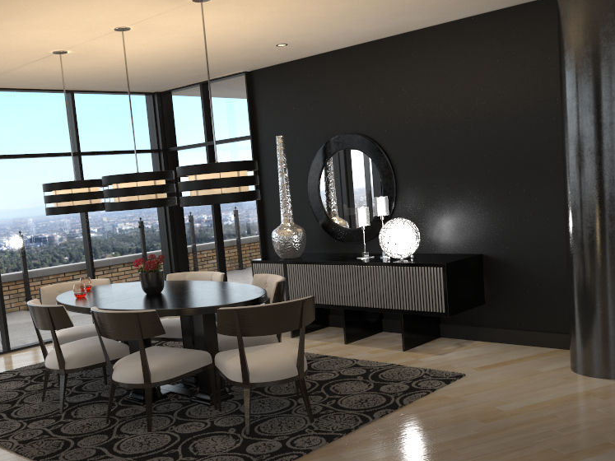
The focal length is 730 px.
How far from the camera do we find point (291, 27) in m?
5.91

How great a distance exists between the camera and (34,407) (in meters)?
5.27

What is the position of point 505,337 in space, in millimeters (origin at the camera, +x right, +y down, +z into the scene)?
(1671, 914, 6219)

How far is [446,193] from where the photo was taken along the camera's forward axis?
21.3 feet

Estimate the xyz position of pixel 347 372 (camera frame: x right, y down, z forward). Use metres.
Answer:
(0.30, 1.10, 5.59)

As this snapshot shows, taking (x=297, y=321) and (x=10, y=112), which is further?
(x=10, y=112)

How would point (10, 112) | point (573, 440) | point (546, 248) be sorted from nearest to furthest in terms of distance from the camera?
point (573, 440), point (546, 248), point (10, 112)

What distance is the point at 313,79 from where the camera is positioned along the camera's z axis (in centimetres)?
734

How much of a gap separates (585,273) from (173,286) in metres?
3.06

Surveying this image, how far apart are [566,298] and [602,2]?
2.24 m

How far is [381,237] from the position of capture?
6.28 meters

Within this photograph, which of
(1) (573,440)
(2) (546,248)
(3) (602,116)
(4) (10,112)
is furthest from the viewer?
(4) (10,112)

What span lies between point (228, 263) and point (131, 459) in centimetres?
450

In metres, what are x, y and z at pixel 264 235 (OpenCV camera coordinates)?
(-0.47, 0.05, 8.02)

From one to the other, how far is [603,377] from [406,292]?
1.68 metres

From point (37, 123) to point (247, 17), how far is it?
135 inches

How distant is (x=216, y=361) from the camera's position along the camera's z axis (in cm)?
477

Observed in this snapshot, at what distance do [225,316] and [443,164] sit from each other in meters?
2.93

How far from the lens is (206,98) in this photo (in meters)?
8.39

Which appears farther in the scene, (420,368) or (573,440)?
(420,368)

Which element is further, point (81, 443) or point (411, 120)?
point (411, 120)

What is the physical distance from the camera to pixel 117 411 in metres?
5.01

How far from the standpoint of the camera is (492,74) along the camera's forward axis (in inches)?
240
